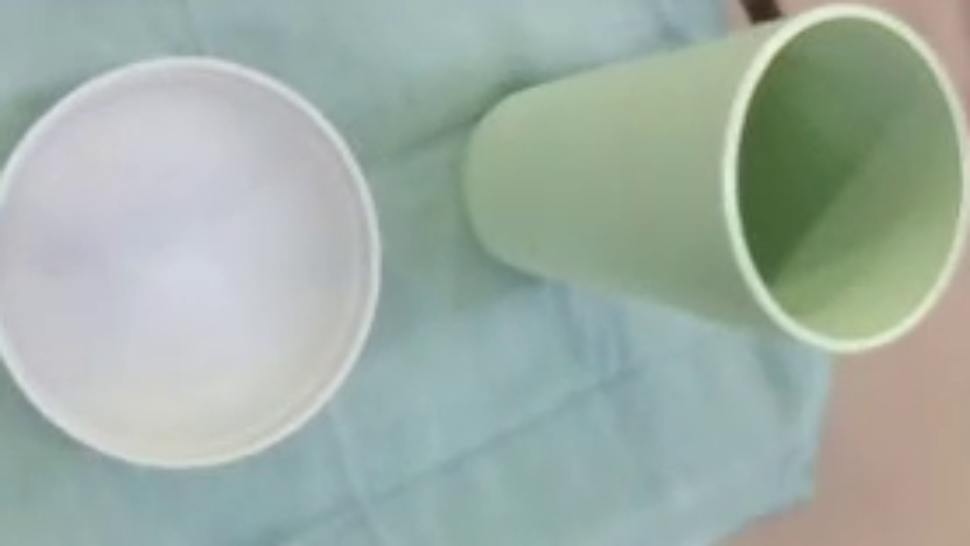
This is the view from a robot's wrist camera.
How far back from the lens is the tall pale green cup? 35.7 cm
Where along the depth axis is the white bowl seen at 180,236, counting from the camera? 39.0 cm
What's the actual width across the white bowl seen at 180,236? 12.5 cm
